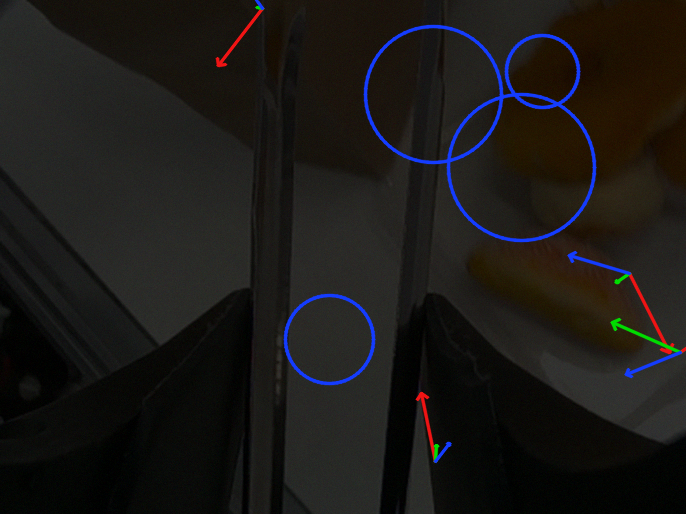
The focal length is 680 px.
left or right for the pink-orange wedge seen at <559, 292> right
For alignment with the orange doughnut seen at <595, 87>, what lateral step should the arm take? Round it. 14 centimetres right
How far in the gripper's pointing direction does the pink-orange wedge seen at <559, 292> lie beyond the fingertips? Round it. 14 centimetres
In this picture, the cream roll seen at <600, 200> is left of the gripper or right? right
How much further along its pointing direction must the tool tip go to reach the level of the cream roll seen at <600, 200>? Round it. 18 centimetres
